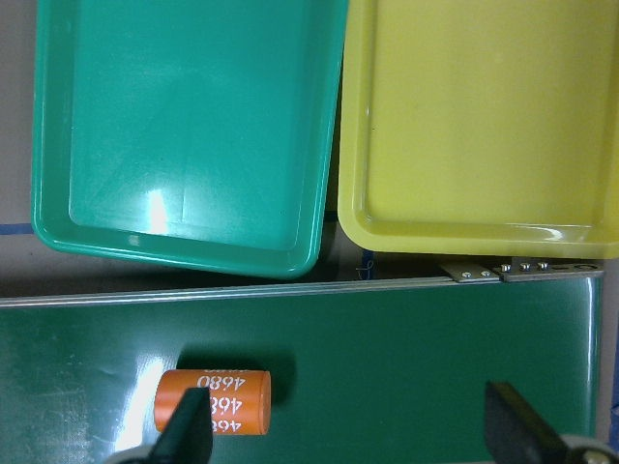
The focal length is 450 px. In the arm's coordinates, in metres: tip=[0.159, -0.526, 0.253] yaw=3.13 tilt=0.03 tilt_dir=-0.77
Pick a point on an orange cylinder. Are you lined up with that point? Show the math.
Orange cylinder: pixel (239, 391)
Spot straight below the gripper: (333, 283)
Offset right in the picture ≈ -0.070 m
Offset up in the picture ≈ -0.069 m
Picture right, in the arm's axes = (cos(yaw), sin(yaw)) = (cos(3.13), sin(3.13)) = (-1.000, 0.012)
Picture up, in the arm's axes = (-sin(yaw), cos(yaw)) = (-0.012, -1.000)
Move = offset right × picture right + offset up × picture up = -0.070 × (-1.000, 0.012) + (-0.069) × (-0.012, -1.000) = (0.071, 0.068) m
Goal = tip + move = (0.159, -0.526) + (0.071, 0.068) = (0.230, -0.458) m
Distance to move = √(0.071² + 0.068²) = 0.098 m
Lined up (within 0.02 m)? 0.098 ≥ 0.02, so no
